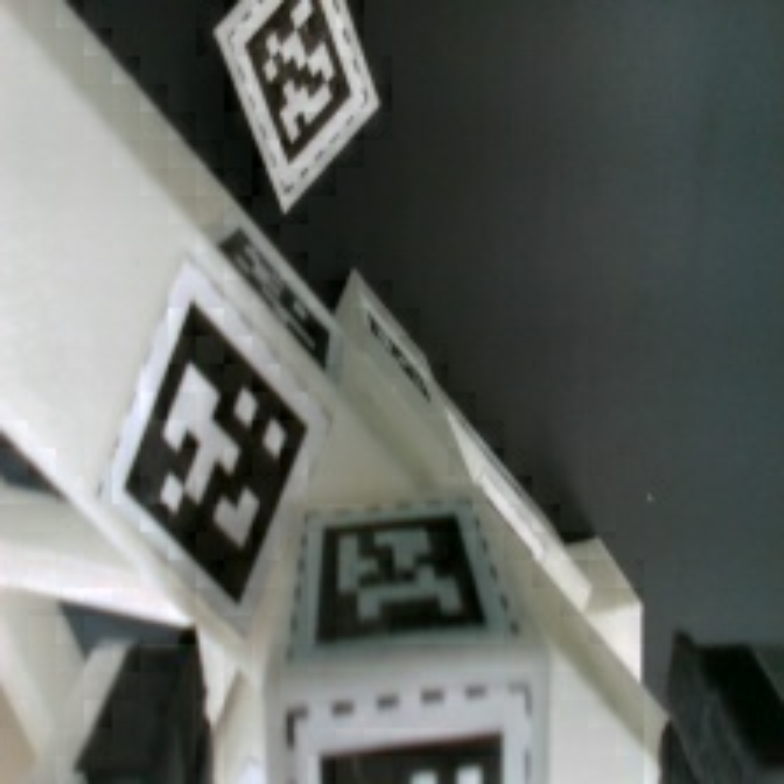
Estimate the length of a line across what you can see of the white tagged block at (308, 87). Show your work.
True span ≈ 3.2 cm
Edge pixels: (245, 111), (366, 66)
Span in the image = √((366 - 245)² + (111 - 66)²) = 129 px
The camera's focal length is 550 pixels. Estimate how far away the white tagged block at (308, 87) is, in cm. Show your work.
Distance from the camera = focal length · true span / span in the image = 550 · 3.2 / 129 = 13.6 cm
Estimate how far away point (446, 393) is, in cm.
19.1
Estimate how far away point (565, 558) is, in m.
0.172
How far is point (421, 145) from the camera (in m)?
0.179
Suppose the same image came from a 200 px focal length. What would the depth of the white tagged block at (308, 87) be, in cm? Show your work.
Distance from the camera = focal length · true span / span in the image = 200 · 3.2 / 129 = 5.0 cm
